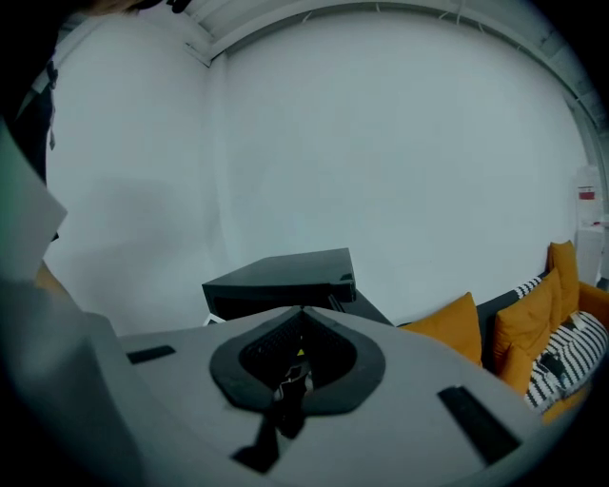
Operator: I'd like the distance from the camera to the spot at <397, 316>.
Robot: about 53 cm
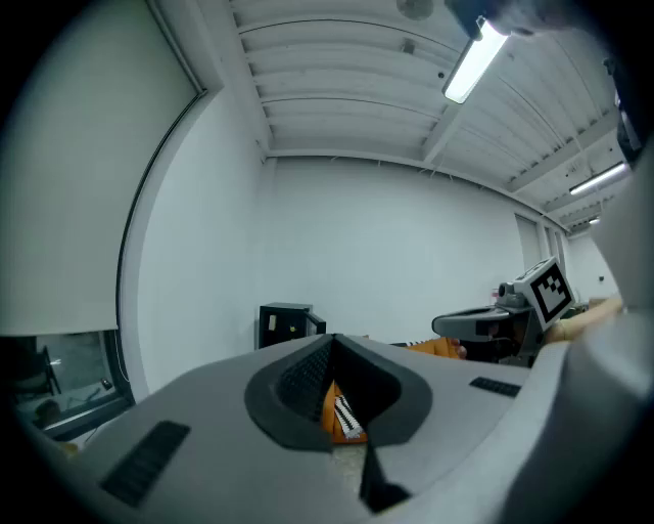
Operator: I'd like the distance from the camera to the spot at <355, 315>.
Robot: about 142 cm
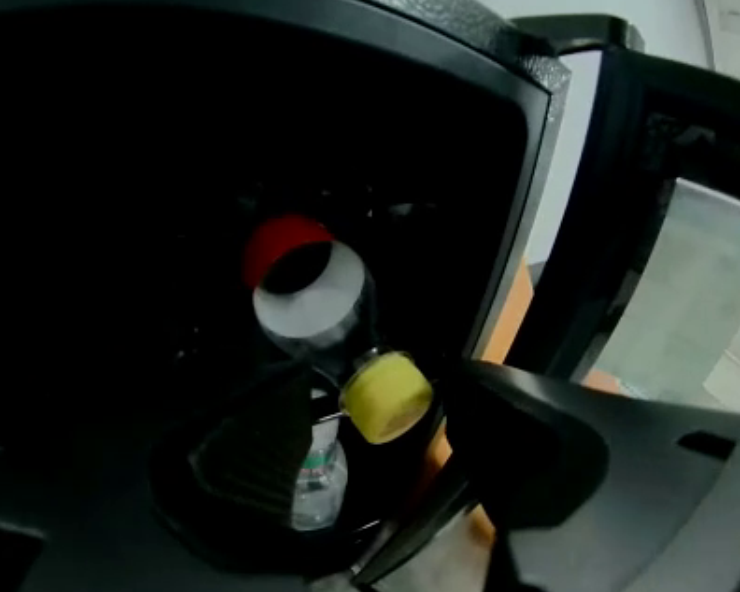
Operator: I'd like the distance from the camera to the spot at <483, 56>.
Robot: about 8 cm
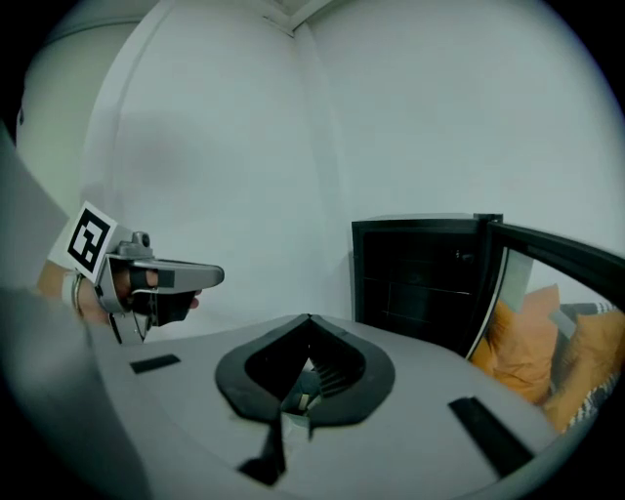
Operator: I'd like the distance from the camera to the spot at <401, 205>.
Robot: about 62 cm
